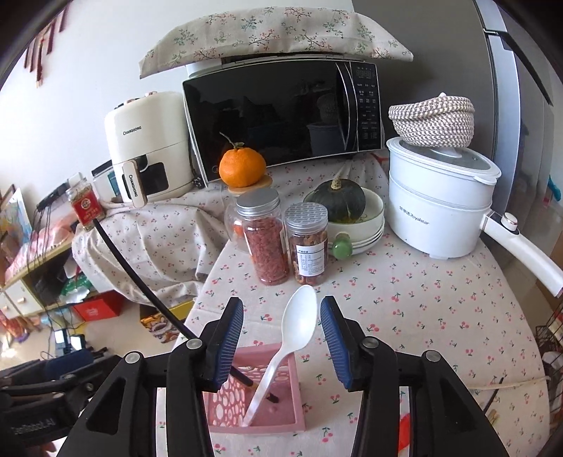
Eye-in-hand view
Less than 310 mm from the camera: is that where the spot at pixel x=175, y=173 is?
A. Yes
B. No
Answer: B.
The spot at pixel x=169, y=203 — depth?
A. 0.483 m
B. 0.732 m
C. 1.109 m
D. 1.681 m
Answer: A.
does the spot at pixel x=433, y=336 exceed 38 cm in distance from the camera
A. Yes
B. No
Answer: B.
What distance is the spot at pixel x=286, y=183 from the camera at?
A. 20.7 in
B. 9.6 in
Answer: A.
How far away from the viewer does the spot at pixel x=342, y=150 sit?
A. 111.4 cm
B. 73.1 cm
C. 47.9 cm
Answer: C.
